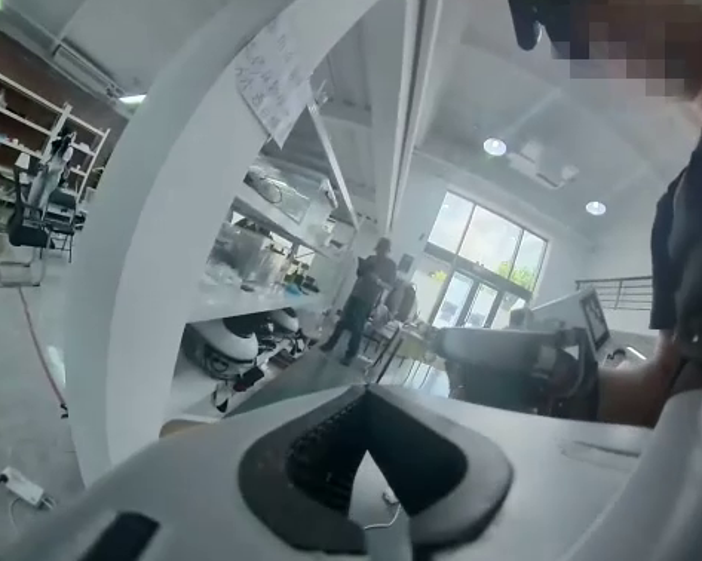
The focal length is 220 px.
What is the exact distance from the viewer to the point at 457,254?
560.6cm

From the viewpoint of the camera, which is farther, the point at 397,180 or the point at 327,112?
the point at 397,180

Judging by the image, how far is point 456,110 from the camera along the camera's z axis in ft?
12.52

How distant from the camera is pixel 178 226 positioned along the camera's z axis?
39.0 cm

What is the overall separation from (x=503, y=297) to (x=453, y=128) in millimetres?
4583

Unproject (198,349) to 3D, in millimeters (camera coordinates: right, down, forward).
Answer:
(-750, 339, 957)

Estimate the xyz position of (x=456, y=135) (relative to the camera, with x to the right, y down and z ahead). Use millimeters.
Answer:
(2534, -3518, 4545)

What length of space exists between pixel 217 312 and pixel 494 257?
6.49 meters

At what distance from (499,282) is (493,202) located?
2.19 meters

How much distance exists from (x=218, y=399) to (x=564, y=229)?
798.2cm

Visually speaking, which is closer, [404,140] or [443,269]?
[404,140]

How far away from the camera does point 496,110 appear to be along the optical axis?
3302 mm

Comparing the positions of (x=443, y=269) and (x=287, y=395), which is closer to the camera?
(x=287, y=395)

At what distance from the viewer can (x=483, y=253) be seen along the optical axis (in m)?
5.51

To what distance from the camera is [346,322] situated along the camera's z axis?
2.95 metres

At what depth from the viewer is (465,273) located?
5599 mm

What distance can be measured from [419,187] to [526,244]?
11.284 feet

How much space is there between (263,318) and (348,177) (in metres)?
3.41

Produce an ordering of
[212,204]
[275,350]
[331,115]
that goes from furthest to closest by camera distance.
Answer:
1. [331,115]
2. [275,350]
3. [212,204]

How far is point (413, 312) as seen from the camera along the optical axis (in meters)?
5.30

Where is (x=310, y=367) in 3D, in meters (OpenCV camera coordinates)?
(-0.435, 0.940, 2.316)

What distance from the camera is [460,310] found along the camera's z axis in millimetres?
5644

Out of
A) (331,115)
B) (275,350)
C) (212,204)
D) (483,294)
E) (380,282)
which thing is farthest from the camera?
(483,294)
